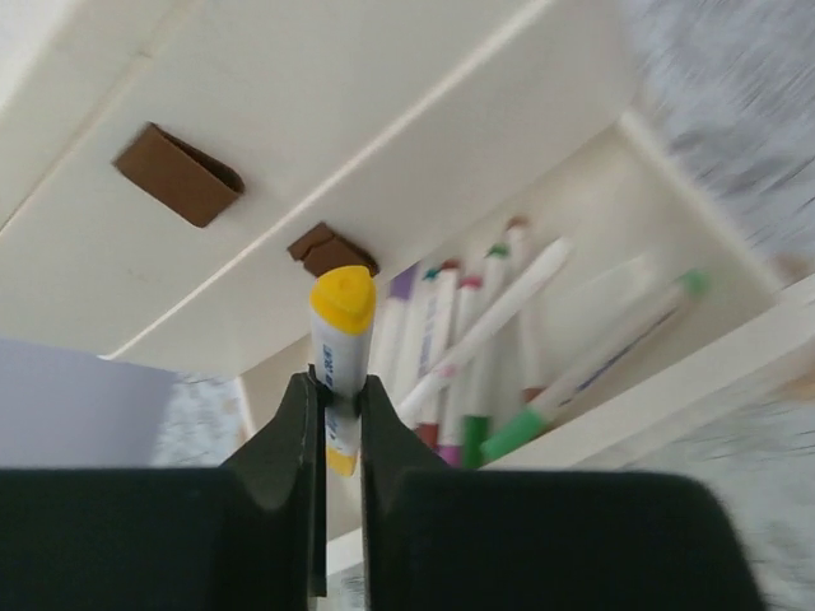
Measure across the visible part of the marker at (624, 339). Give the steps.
Physical size ~ 13.0 cm
Edge pixels: (485, 455), (705, 273)
Size in pixels = sqrt((705 - 485)**2 + (455 - 273)**2) = 286 px
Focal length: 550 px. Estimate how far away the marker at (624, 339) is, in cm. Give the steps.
Distance from the camera = focal length * physical size / size in pixels = 550 * 13.0 / 286 = 25.0 cm
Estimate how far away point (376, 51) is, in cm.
15.9
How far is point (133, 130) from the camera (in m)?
0.158
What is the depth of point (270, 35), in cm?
14.5
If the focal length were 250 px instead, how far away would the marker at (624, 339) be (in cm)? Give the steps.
Distance from the camera = focal length * physical size / size in pixels = 250 * 13.0 / 286 = 11.4 cm
